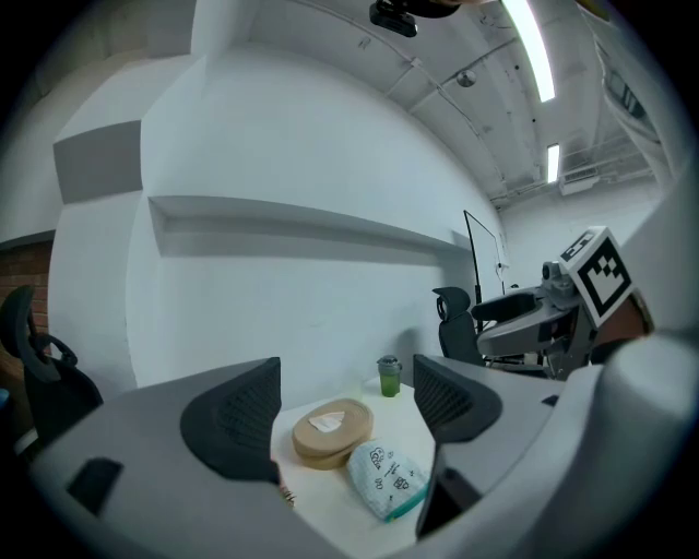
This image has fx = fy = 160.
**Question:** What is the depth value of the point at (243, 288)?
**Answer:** I'd estimate 53.4 centimetres.

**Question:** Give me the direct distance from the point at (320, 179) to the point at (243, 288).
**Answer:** Somewhere around 50.3 centimetres.

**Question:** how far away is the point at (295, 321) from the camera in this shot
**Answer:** About 61.9 centimetres from the camera.

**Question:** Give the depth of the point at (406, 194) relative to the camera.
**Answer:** 89.1 centimetres or so.

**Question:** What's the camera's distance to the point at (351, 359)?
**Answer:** I'd say 72.1 centimetres.

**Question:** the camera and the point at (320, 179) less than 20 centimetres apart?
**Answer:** Nope

